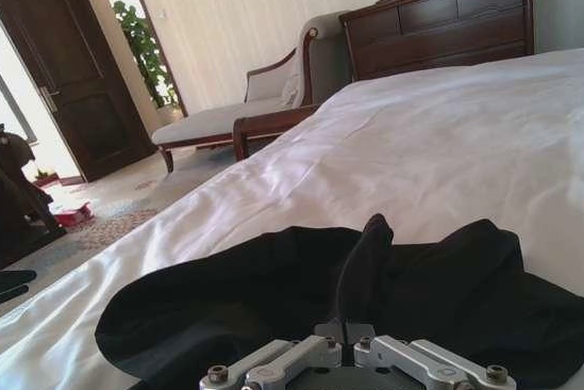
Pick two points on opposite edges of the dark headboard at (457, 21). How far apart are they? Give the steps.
Physical span ≈ 112.3 cm
Endpoints: (347, 36), (532, 11)
Span in the image = sqrt((532 - 347)^2 + (36 - 11)^2) = 187 px
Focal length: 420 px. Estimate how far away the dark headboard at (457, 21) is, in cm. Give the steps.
Distance = focal length * physical span / span in the image = 420 * 112.3 / 187 = 252.2 cm
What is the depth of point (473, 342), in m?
0.277
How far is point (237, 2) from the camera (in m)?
3.502
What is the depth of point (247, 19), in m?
3.542
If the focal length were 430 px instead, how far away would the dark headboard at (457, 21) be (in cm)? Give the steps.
Distance = focal length * physical span / span in the image = 430 * 112.3 / 187 = 258.2 cm
